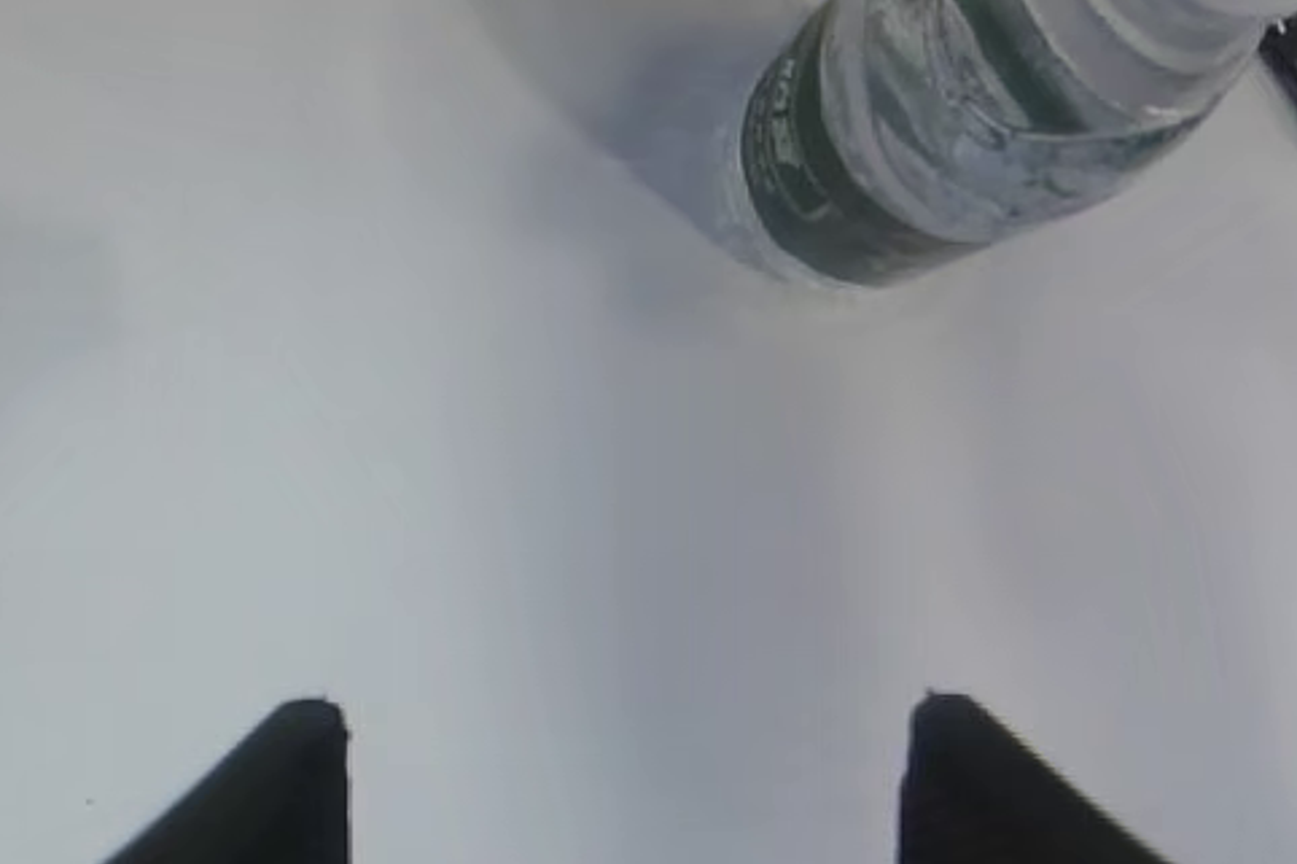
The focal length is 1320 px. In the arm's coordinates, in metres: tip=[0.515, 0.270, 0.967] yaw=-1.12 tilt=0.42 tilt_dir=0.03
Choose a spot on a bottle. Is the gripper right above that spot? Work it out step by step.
Bottle: pixel (1072, 1)
Going straight down, the gripper lands at: (471, 595)
Gap right in the image ≈ 0.068 m
Gap up in the image ≈ 0.093 m
Image right, in the arm's axes = (cos(yaw), sin(yaw)) = (cos(-1.12), sin(-1.12)) = (0.436, -0.900)
Image up, in the arm's axes = (-sin(yaw), cos(yaw)) = (0.900, 0.436)
Move = gap right × image right + gap up × image up = 0.068 × (0.436, -0.900) + 0.093 × (0.900, 0.436) = (0.113, -0.021) m
Target = tip + move = (0.515, 0.270) + (0.113, -0.021) = (0.628, 0.249) m
Length of the move = √(0.113² + (-0.021)²) = 0.115 m
Lined up (within 0.02 m)? 0.115 ≥ 0.02, so no
